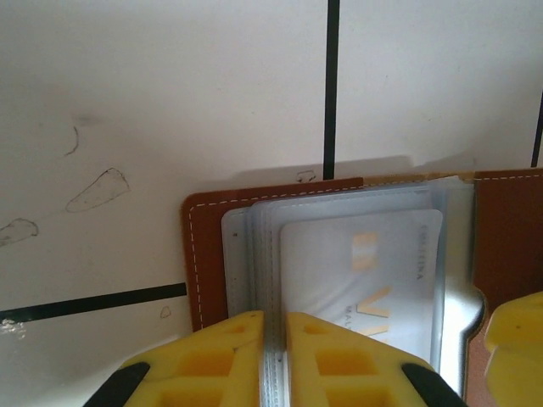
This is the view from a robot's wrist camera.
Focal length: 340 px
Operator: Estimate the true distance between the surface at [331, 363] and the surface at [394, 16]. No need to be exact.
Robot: Between the surface at [331, 363] and the surface at [394, 16], the distance is 4 inches.
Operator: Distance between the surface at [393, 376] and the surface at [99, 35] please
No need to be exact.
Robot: Going straight from the surface at [393, 376] to the surface at [99, 35] covers 4 inches.
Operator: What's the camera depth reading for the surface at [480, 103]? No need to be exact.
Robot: From the lens, the surface at [480, 103] is about 5 inches away.
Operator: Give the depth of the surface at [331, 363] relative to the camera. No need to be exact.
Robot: The camera sees the surface at [331, 363] at a depth of 3 inches.
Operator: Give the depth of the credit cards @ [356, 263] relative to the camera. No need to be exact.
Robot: The camera is separated from the credit cards @ [356, 263] by 4 inches.
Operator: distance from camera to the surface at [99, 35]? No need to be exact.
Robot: The z-distance from the camera to the surface at [99, 35] is 3 inches.
